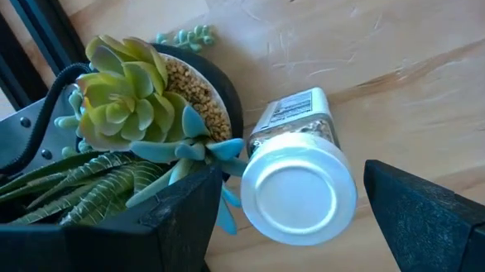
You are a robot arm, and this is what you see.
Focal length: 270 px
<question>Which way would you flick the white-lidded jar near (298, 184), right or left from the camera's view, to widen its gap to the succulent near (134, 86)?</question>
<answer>right</answer>
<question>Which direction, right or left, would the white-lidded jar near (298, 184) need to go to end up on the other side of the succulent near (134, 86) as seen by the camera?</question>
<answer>left</answer>
